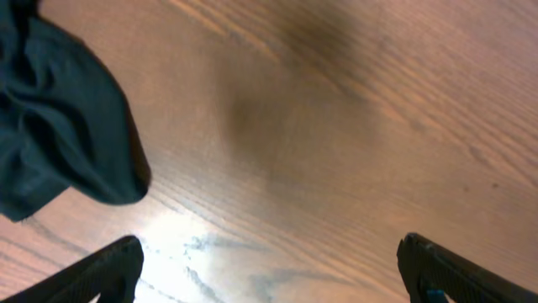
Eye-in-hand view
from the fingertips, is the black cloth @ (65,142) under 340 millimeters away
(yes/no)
Yes.
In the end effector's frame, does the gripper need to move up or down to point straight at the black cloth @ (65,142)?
Down.
